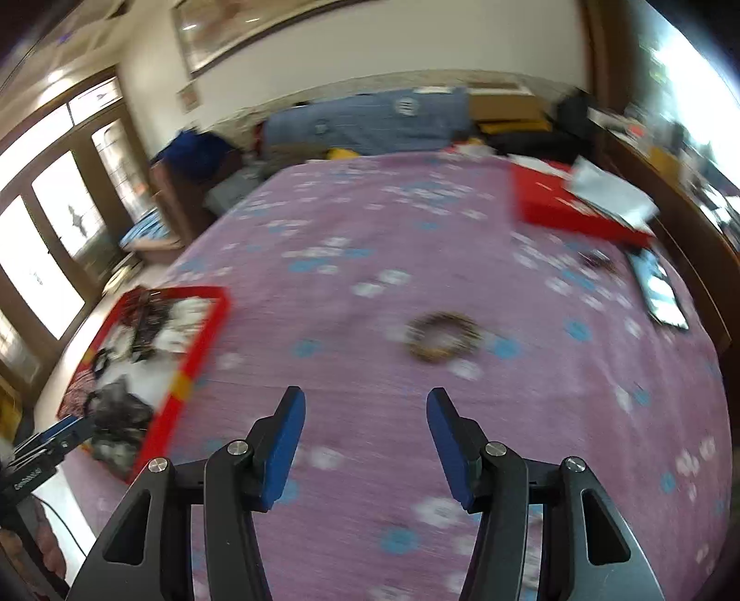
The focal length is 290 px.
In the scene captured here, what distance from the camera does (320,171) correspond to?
2.038 feet

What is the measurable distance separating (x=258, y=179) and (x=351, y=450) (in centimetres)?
189.8

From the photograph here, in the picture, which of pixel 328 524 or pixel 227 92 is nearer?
pixel 328 524

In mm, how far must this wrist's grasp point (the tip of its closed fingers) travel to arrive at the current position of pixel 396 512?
106

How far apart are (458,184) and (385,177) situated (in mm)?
151

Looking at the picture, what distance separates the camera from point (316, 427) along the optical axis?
21.8 centimetres

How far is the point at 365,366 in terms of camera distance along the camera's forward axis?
249 mm

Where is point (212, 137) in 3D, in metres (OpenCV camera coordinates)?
(-1.016, -1.199, 1.397)

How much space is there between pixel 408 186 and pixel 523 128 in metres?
0.920

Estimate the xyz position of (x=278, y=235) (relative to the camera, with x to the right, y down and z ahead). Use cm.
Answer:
(-14.3, -13.8, 44.1)

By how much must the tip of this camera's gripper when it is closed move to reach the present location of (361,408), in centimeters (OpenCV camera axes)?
(-0.4, 3.7, 9.4)

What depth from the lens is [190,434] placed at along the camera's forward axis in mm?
226

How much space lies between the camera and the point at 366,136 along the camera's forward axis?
141.2cm

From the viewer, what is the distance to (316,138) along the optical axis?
5.029 feet

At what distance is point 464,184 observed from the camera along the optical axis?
18.03 inches

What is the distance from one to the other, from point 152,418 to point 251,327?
15.8 centimetres

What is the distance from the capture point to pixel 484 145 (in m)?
0.926

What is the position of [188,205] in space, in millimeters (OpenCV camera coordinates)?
(-1158, -743, 1484)

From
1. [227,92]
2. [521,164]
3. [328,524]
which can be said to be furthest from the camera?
[227,92]

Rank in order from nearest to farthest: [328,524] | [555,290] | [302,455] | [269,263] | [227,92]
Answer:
[328,524], [302,455], [555,290], [269,263], [227,92]

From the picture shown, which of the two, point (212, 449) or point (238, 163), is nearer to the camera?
point (212, 449)

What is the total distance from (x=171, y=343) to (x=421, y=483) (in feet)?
0.936

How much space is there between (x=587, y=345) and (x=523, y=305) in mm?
81

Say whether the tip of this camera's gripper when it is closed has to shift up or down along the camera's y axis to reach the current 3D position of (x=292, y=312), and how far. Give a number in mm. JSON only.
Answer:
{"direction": "up", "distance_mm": 43}

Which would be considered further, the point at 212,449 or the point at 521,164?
the point at 521,164

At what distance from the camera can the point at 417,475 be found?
179mm

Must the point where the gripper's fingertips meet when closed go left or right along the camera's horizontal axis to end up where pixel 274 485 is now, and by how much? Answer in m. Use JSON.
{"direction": "left", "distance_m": 0.028}
